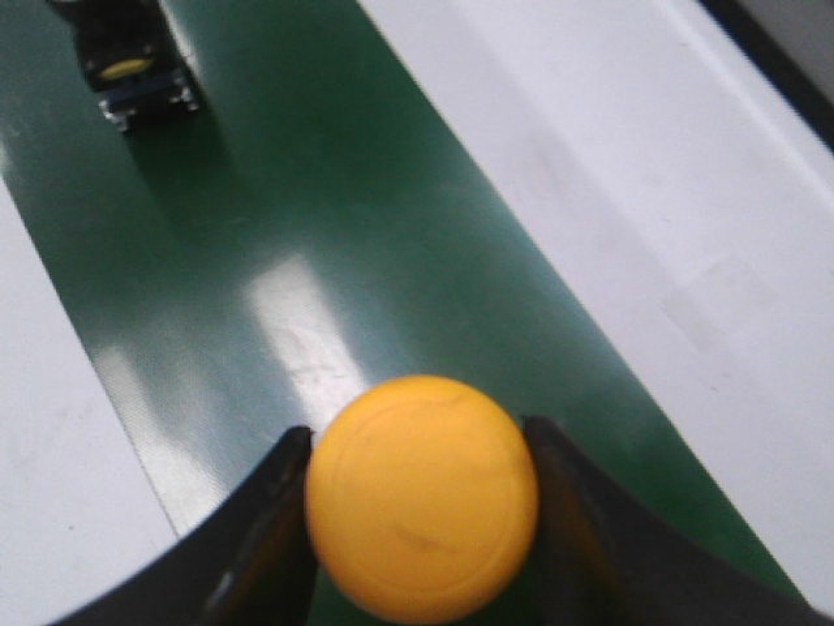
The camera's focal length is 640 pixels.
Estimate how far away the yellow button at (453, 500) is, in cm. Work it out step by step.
Physical size ≈ 3.5 cm
Edges: (306, 500), (536, 500)
Size in pixels = 536 - 306 = 230 px
Depth = focal length × physical size / size in pixels = 640 × 3.5 / 230 = 9.7 cm
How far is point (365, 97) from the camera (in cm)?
24.8
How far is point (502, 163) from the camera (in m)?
0.32
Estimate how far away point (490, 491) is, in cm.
10.3
